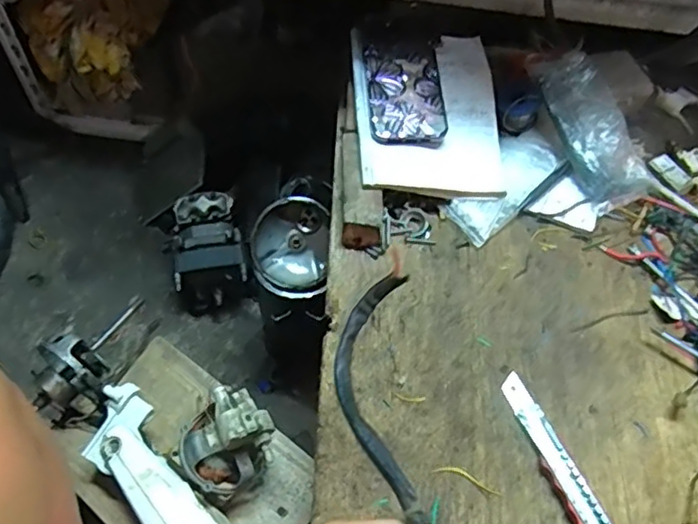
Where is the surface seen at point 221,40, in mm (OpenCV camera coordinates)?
(-188, -325, 879)

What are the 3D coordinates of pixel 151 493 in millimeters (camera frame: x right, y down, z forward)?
(-186, 219, 566)

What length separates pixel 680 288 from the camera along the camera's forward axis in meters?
0.59

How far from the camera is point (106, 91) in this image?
0.94 m

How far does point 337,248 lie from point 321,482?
0.23 meters

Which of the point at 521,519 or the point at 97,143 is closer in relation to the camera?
the point at 521,519

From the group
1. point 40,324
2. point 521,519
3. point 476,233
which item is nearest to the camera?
point 521,519

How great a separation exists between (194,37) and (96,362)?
1.607 ft

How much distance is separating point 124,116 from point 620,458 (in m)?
0.88

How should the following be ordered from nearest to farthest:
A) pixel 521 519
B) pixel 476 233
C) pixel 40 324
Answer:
1. pixel 521 519
2. pixel 476 233
3. pixel 40 324

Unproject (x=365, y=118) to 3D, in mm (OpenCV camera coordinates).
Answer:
(17, -151, 633)

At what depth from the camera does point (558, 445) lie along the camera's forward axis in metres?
0.50

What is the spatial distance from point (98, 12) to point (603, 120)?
0.71 meters

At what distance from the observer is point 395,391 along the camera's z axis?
0.52m

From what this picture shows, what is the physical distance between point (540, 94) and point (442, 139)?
13.0cm

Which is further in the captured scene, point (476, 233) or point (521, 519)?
point (476, 233)

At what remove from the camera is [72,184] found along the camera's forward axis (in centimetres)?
102.9

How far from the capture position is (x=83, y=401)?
2.204ft

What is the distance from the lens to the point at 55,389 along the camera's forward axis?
2.059 ft

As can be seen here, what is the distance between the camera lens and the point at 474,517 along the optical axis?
0.47 meters

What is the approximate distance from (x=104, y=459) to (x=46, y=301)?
40.3cm

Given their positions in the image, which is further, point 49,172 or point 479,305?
point 49,172

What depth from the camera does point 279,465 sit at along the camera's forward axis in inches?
25.16
